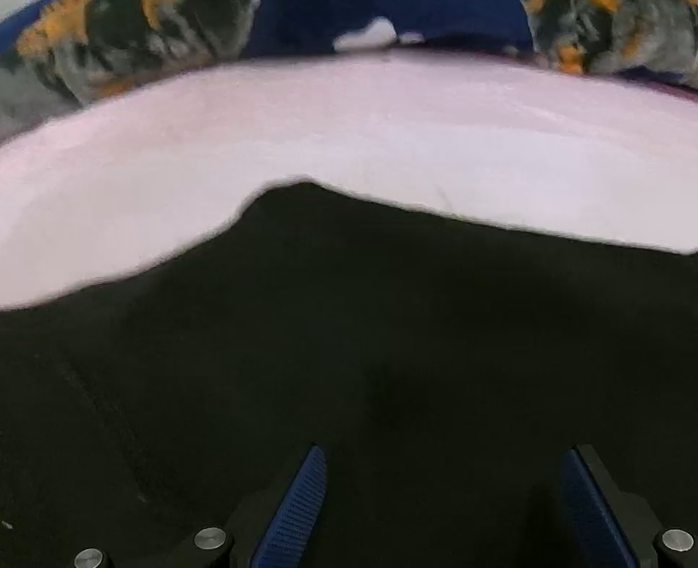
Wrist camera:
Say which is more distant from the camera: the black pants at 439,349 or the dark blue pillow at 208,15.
The dark blue pillow.

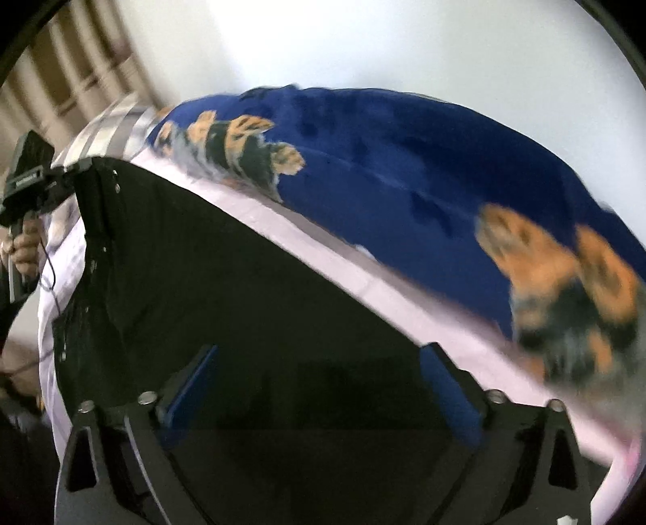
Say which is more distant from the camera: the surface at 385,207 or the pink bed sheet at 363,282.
The pink bed sheet at 363,282.

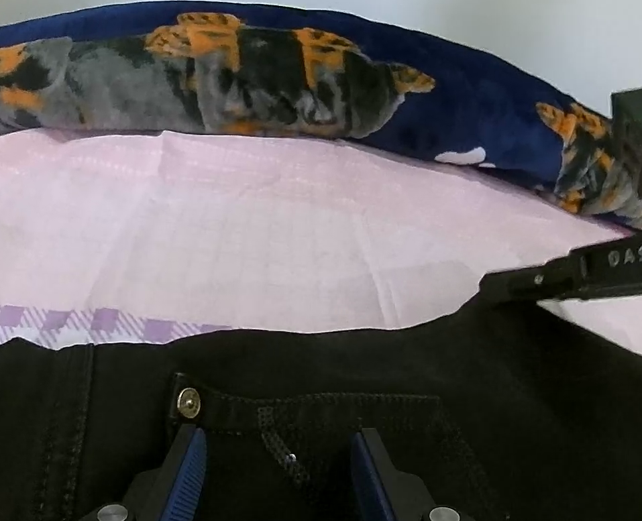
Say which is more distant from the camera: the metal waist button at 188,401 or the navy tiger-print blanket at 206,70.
The navy tiger-print blanket.

